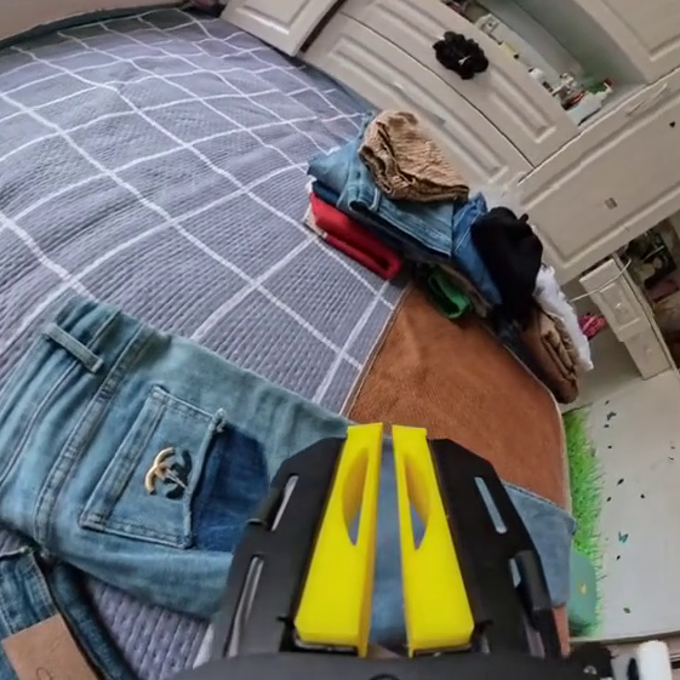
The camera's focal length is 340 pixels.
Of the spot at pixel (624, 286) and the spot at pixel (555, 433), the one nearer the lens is the spot at pixel (555, 433).
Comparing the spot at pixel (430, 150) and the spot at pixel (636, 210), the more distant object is the spot at pixel (636, 210).
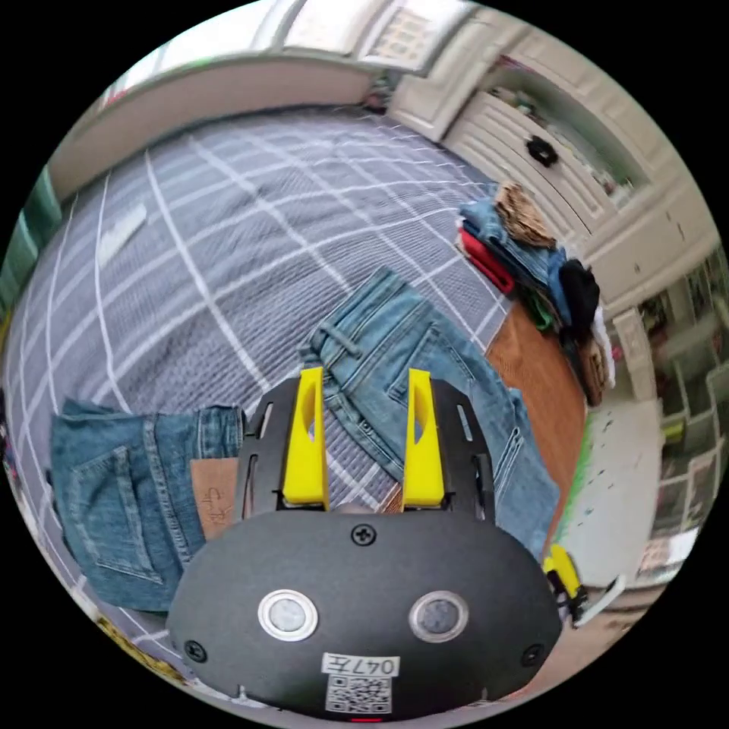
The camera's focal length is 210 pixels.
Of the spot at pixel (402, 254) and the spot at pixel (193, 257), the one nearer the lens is the spot at pixel (193, 257).
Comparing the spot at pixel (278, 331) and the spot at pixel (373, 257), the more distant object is the spot at pixel (373, 257).
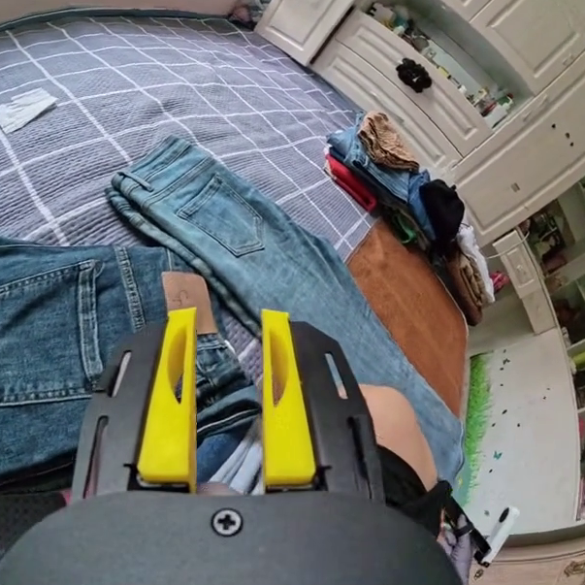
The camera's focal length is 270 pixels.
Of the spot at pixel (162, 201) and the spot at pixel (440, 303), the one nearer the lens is the spot at pixel (162, 201).
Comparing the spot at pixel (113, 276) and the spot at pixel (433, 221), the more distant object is the spot at pixel (433, 221).
